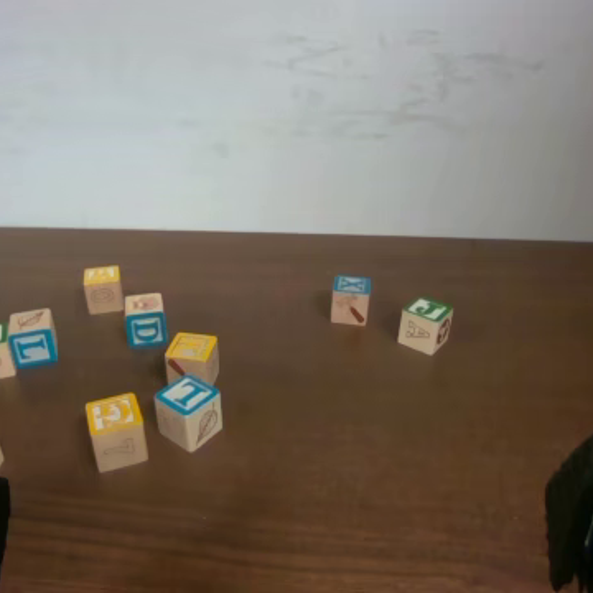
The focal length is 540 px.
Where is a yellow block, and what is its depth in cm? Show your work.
Pixel: (114, 412)
Opposite edges: (88, 420), (138, 408)
Size in pixels = sqrt((138 - 88)^2 + (420 - 408)^2) = 51 px
Physical size ≈ 3.0 cm
Distance = focal length * physical size / size in pixels = 540 * 3.0 / 51 = 31.8 cm
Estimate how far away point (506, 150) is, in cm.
58.0
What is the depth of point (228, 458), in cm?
33.2
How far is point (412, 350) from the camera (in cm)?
43.1
